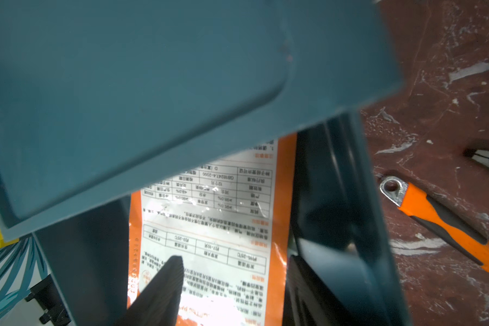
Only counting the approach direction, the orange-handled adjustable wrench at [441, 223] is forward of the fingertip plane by 3.2 in.
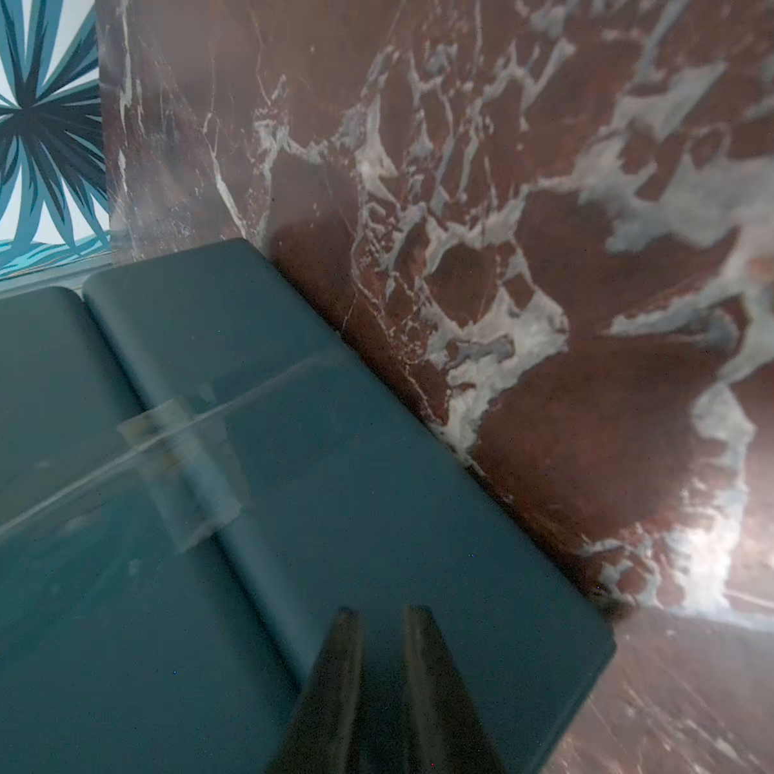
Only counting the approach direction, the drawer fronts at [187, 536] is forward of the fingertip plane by 0.9 in.
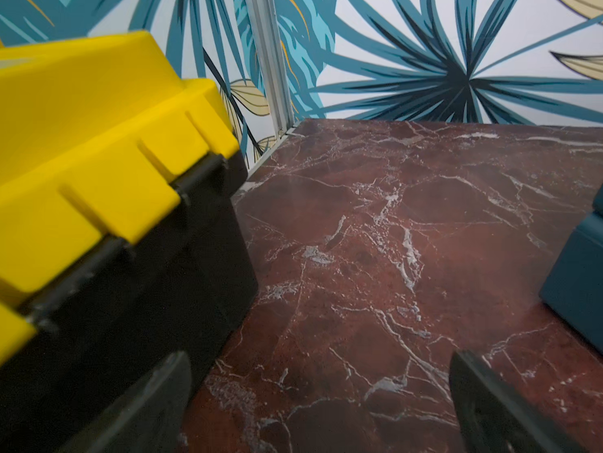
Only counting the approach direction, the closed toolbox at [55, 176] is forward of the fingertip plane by 0.6 in.
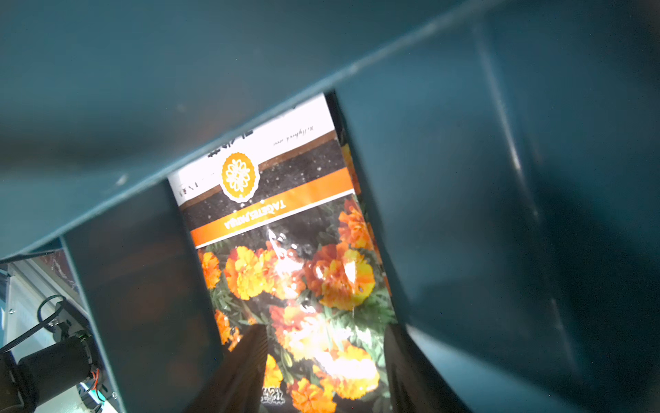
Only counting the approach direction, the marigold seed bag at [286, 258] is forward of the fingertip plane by 1.3 in.
